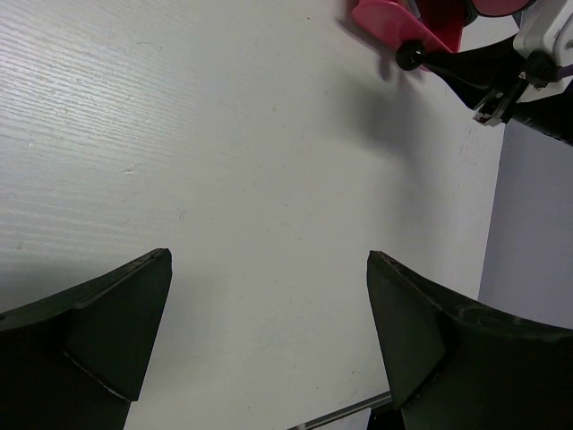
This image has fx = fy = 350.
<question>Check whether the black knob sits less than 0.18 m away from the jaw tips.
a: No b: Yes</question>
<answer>a: No</answer>
